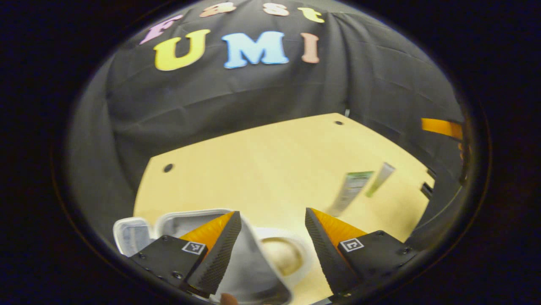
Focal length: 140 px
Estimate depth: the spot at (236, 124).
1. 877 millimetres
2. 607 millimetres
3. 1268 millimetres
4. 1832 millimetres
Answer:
1
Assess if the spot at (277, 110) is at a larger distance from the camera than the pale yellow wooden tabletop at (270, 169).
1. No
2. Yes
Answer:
2
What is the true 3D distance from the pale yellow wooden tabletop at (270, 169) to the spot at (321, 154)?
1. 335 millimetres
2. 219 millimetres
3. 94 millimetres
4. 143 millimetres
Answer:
2
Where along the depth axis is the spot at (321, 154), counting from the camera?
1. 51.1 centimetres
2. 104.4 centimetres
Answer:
1
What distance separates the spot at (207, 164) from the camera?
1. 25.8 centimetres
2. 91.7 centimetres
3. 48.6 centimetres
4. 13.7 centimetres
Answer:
3
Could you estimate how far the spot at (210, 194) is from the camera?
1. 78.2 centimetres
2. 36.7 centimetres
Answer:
2
